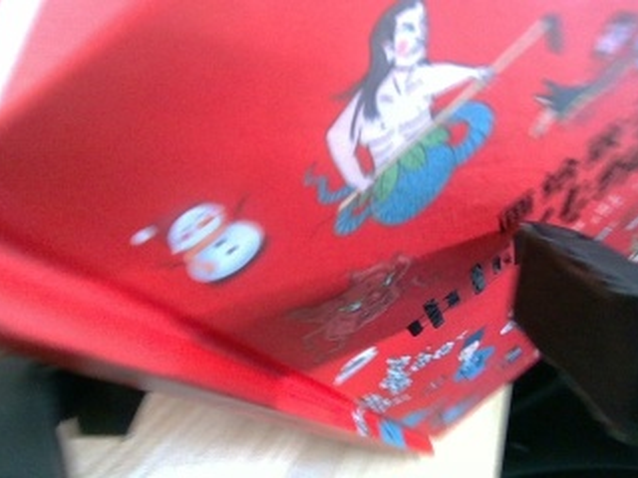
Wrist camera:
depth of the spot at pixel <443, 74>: 71 mm
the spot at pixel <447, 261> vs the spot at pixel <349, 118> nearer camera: the spot at pixel <349, 118>
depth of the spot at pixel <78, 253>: 63 mm
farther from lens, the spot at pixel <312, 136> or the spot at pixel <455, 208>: the spot at pixel <455, 208>
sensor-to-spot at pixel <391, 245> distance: 95 mm
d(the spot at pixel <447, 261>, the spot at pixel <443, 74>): 52 mm
